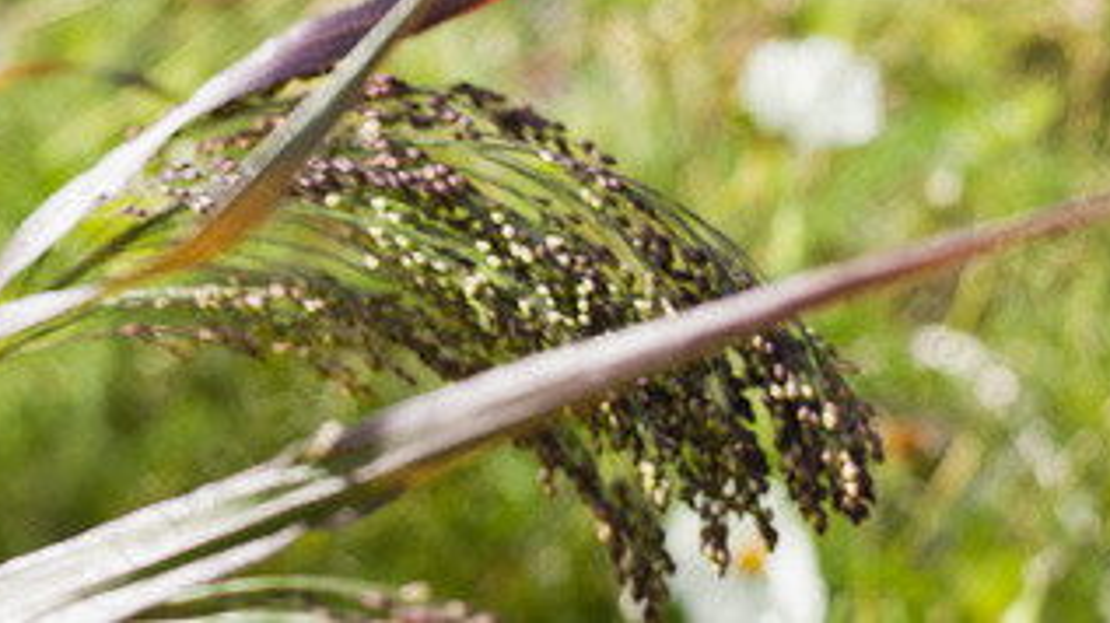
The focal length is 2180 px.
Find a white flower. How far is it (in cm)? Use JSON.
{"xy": [814, 92], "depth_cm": 75.9}
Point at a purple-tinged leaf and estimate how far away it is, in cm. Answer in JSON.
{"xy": [243, 82], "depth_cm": 37.7}
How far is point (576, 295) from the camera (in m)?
0.36
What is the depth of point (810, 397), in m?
0.35
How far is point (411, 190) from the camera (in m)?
0.36
